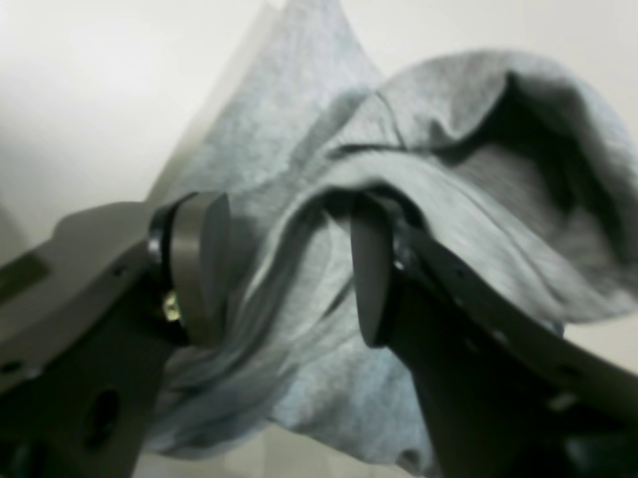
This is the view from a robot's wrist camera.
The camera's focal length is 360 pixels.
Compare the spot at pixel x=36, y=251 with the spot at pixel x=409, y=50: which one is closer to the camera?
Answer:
spot at pixel x=36, y=251
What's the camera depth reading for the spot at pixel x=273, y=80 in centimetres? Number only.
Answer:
13.2
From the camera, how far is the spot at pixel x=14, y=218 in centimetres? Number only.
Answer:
11.7
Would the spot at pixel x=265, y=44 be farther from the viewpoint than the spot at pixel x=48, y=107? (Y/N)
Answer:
Y
